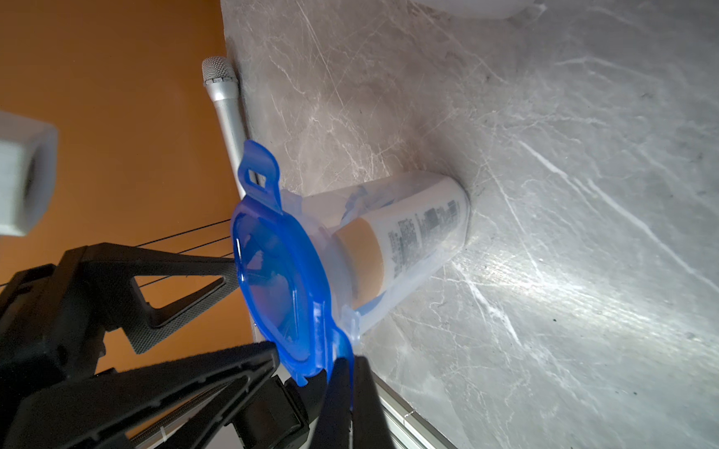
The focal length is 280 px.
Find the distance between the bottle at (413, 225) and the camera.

The bottle at (413, 225) appears at a camera distance of 6.3 in.

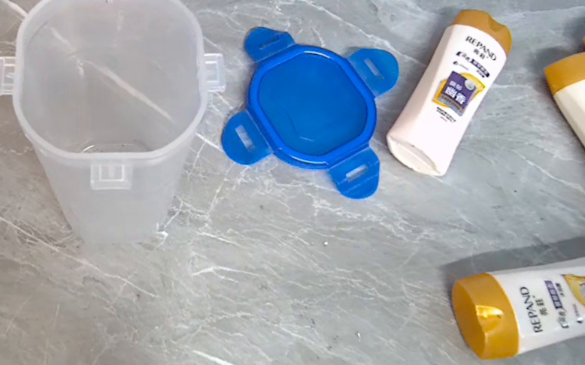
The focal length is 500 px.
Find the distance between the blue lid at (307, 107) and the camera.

The blue lid at (307, 107) appears at a camera distance of 14.2 in.

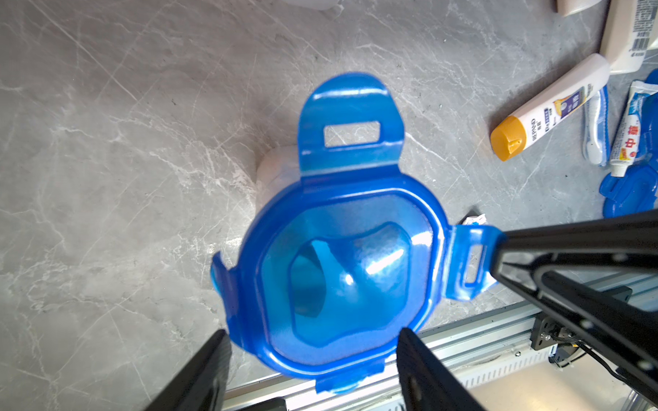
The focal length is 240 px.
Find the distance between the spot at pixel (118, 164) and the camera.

The spot at pixel (118, 164) appears at a camera distance of 7.0 in.

